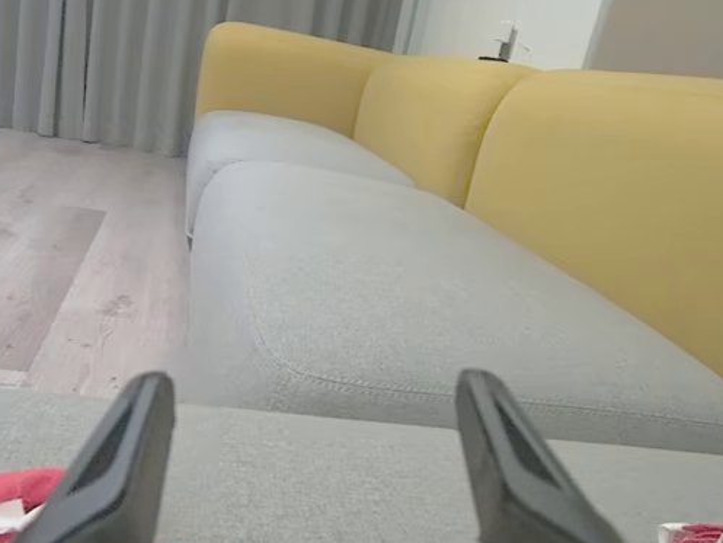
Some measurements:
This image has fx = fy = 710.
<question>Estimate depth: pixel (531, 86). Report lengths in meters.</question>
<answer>1.585 m</answer>
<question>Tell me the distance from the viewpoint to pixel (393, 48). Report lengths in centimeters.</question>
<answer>368.4 cm</answer>
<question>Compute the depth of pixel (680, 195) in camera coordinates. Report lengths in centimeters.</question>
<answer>102.4 cm</answer>
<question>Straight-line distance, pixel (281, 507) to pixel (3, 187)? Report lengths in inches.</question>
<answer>91.4 in</answer>
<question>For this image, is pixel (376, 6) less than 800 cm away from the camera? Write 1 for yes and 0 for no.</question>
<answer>1</answer>
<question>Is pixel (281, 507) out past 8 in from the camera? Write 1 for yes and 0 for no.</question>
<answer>1</answer>
